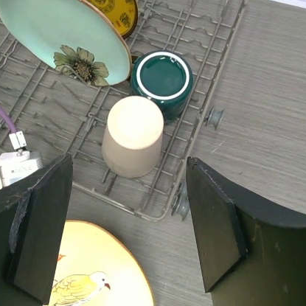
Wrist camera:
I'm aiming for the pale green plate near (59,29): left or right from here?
left
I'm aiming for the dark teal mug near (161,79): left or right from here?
right
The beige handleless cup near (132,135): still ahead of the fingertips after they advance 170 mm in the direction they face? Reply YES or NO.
NO
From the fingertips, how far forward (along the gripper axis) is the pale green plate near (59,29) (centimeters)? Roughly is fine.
28 cm
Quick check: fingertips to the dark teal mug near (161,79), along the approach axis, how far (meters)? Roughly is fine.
0.21 m
